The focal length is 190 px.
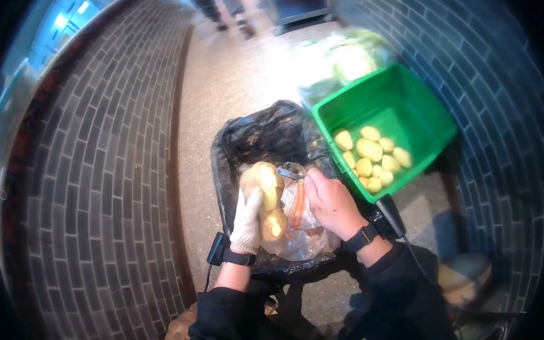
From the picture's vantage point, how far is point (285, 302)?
2.344 feet

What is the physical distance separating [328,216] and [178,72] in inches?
68.41

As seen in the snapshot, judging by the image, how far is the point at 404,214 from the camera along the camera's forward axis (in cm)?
68.7

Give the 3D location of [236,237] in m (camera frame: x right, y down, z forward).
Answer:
(-0.065, 0.122, 0.328)

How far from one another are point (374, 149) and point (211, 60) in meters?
1.451

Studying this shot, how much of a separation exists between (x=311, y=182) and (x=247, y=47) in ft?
4.843

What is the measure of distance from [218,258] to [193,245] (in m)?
0.739

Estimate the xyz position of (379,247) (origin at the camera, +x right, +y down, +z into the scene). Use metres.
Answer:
(0.161, 0.116, 0.234)

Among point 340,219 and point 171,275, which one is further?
point 171,275

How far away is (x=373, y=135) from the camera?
742 millimetres

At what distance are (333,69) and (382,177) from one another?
0.493 m

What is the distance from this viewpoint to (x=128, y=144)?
2.502ft

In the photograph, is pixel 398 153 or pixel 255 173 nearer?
pixel 255 173

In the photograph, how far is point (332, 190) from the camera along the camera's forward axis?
0.282m

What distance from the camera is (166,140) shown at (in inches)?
42.00

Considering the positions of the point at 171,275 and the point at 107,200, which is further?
the point at 171,275

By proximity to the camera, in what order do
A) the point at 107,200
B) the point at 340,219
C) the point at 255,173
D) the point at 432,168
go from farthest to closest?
the point at 432,168, the point at 107,200, the point at 255,173, the point at 340,219

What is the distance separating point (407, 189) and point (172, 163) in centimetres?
130.8

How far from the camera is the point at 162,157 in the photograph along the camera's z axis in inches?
39.11

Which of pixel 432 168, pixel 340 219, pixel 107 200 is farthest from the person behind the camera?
pixel 432 168

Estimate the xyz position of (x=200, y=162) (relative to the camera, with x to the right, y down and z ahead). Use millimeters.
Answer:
(-416, -47, 1059)

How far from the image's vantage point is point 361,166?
0.716 metres

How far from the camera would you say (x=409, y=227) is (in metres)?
0.671
